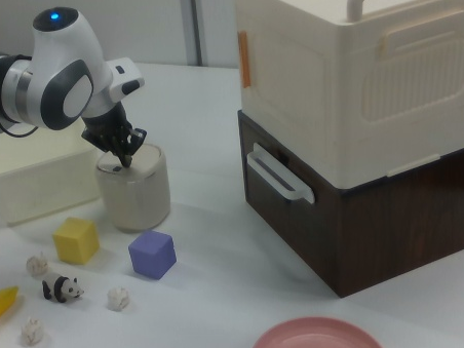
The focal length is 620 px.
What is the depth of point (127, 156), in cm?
118.0
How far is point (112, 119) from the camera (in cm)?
106.5
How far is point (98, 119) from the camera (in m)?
1.054
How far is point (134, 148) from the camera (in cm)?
113.7
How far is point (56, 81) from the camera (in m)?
0.901
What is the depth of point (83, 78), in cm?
93.1
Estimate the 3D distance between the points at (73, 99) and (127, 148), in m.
0.251
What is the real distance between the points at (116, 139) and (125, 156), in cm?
7.2
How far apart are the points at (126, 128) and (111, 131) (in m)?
0.036
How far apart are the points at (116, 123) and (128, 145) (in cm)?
9.3
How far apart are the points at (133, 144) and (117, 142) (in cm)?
3.0
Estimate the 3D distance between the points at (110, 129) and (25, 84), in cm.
20.8
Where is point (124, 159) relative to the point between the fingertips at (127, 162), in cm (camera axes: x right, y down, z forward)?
-0.3, -0.4, -2.7
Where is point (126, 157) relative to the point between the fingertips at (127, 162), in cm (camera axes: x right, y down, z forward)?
0.0, -0.8, -2.8
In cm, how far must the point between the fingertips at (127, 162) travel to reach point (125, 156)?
3.1
